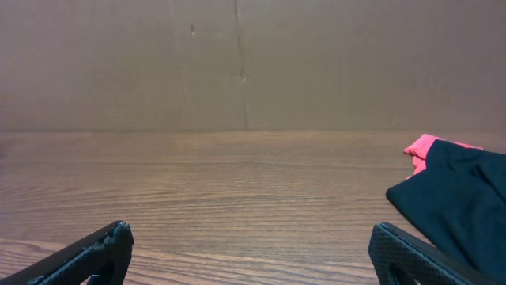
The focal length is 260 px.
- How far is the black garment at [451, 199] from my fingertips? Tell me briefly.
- The black garment sits 14.4 in from the gripper's fingertips.
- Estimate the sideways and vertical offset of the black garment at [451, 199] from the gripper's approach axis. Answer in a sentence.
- The gripper should go 10.5 in to the right and 5.5 in down.
